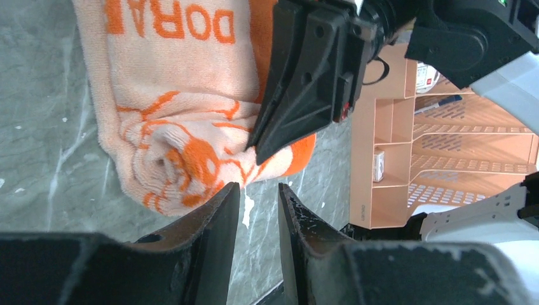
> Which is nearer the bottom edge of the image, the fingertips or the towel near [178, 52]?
the fingertips
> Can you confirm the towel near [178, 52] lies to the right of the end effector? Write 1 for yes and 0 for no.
0
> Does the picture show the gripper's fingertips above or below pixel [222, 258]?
above
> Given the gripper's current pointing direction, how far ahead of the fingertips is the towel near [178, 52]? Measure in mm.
108 mm
